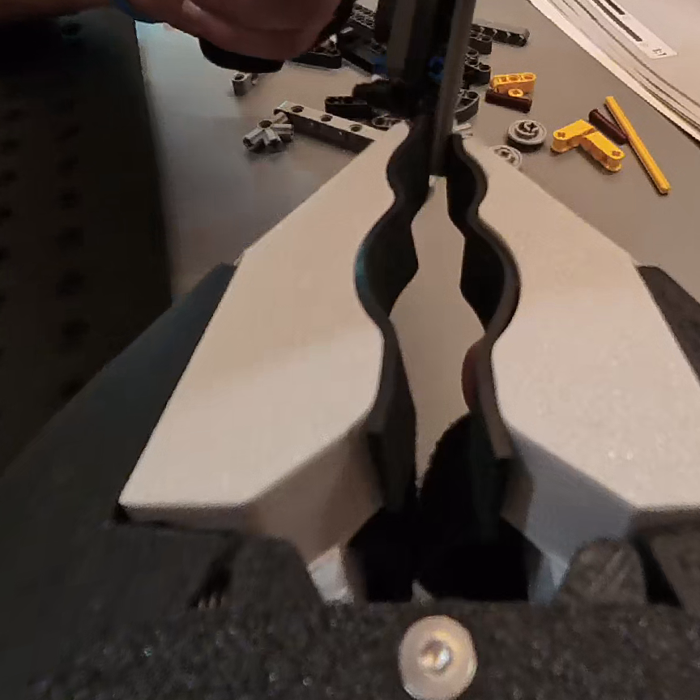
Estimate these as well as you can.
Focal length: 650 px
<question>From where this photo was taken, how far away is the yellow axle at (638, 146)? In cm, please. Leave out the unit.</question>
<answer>27.1</answer>
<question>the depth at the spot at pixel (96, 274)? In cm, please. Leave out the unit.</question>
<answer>23.2</answer>
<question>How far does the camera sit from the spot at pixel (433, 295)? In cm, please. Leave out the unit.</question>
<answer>24.0</answer>
